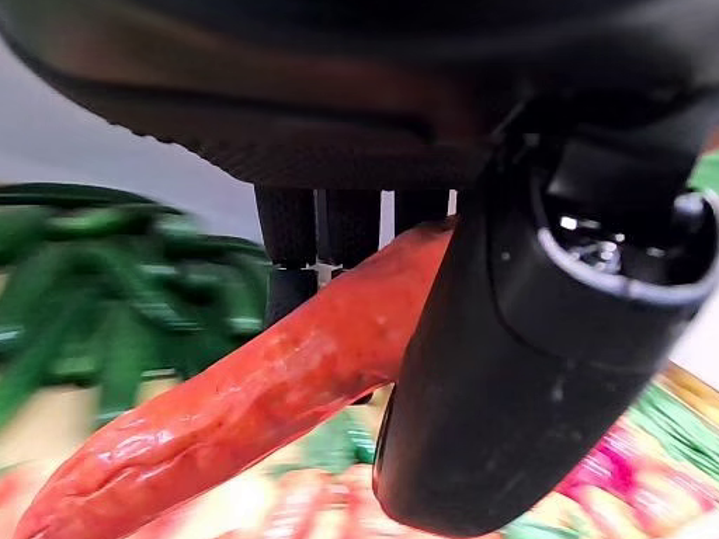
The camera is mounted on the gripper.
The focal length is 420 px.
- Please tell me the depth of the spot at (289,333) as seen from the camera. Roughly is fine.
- Approximately 0.09 meters.
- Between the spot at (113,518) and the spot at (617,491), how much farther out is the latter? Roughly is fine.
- Looks like 0.31 meters.
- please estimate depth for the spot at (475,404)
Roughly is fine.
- Around 0.06 meters.
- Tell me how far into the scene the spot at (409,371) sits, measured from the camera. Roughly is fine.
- The camera is 0.07 meters from the spot at (409,371).
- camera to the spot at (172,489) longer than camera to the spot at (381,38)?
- yes
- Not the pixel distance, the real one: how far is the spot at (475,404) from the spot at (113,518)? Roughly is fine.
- About 0.09 meters, straight-line.
